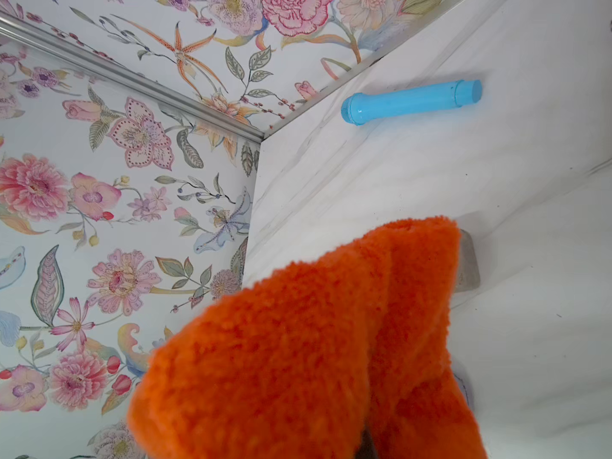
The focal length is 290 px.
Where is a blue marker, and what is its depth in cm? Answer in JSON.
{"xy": [440, 96], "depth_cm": 37.0}
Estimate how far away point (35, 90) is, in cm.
62.5
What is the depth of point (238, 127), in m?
0.87
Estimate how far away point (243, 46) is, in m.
0.59
